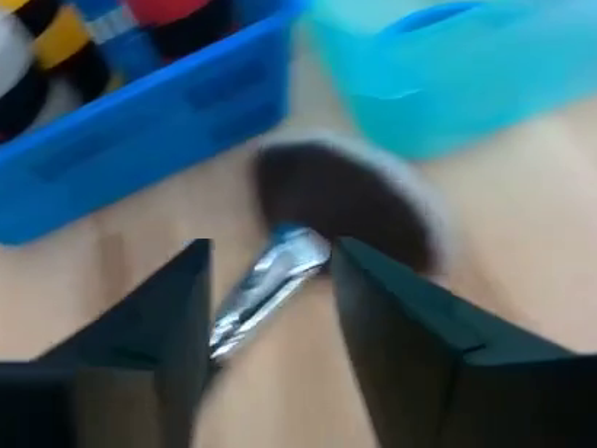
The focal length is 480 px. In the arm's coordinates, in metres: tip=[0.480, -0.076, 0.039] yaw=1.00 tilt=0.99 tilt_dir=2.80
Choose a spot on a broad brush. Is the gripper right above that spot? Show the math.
Broad brush: at (286, 269)
Where the gripper would land: (319, 321)
Error right in the picture ≈ -0.009 m
Error up in the picture ≈ 0.017 m
Picture right, in the arm's axes = (cos(yaw), sin(yaw)) = (cos(1.00), sin(1.00)) = (0.540, 0.841)
Picture up, in the arm's axes = (-sin(yaw), cos(yaw)) = (-0.841, 0.540)
Move = error right × picture right + error up × picture up = -0.009 × (0.540, 0.841) + 0.017 × (-0.841, 0.540) = (-0.019, 0.002) m
New position = tip + move = (0.480, -0.076) + (-0.019, 0.002) = (0.461, -0.074) m
Length of the move = √((-0.019)² + 0.002²) = 0.019 m
Lined up (within 0.02 m)? 0.019 < 0.02, so yes
